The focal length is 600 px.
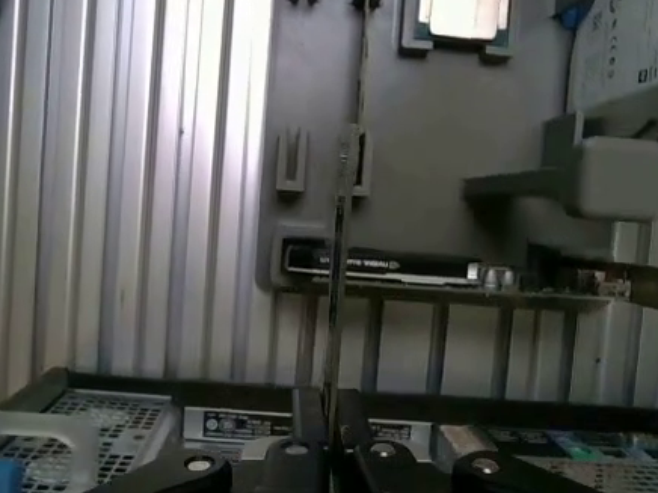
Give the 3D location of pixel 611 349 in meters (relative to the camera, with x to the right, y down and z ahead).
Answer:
(0.171, 0.062, 0.375)

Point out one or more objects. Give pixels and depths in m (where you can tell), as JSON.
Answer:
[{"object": "processor chip", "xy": [462, 0], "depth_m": 0.331}, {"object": "fixture plate", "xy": [430, 157], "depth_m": 0.349}, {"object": "ram", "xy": [335, 278]}]

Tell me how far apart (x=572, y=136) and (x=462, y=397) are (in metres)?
0.159

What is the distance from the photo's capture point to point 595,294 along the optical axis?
282mm

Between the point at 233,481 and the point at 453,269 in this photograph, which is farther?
the point at 453,269

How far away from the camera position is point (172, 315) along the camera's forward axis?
1.147ft

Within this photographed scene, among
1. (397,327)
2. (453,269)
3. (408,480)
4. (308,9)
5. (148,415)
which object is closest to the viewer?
(408,480)

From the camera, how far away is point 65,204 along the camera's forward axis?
339 millimetres

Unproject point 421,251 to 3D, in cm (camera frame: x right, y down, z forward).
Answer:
(5.3, 0.3, 35.2)

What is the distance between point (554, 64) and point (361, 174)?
134 mm

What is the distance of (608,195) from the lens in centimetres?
21.6

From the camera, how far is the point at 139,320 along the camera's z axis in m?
0.348

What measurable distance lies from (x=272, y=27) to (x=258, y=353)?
7.55 inches

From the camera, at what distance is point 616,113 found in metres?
0.302

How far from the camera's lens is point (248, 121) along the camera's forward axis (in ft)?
1.137

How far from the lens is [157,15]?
0.338 metres

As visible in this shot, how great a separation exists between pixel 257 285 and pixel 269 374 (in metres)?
0.054

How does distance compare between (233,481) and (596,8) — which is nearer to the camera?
(233,481)
